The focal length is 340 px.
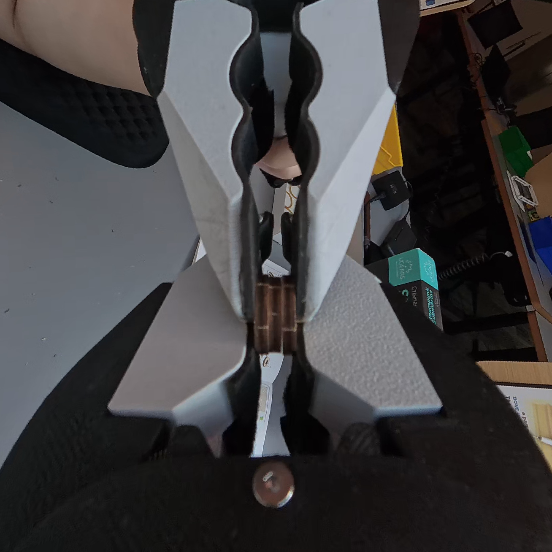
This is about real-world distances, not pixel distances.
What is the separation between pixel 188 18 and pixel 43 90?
296 millimetres

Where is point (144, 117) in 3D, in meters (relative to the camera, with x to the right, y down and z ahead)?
(-0.146, -0.179, 0.367)

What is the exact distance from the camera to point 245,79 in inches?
3.91

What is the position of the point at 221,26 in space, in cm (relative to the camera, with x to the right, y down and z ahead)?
(-1.6, -7.5, 9.5)

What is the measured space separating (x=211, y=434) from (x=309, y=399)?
22 mm

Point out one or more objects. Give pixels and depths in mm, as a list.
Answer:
- pale grey bench [5,237]: 278 mm

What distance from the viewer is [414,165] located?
9.317 feet

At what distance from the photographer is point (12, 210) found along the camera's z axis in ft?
0.93

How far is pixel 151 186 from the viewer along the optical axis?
373mm

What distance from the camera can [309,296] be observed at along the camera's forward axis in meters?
0.08

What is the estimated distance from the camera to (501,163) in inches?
71.90

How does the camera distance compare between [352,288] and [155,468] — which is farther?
[352,288]

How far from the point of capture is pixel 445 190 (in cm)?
239.1

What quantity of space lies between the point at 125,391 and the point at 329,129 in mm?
74

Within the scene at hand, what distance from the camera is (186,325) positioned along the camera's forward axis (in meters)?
0.08

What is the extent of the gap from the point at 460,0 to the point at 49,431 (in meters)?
1.27

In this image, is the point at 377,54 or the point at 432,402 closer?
the point at 432,402
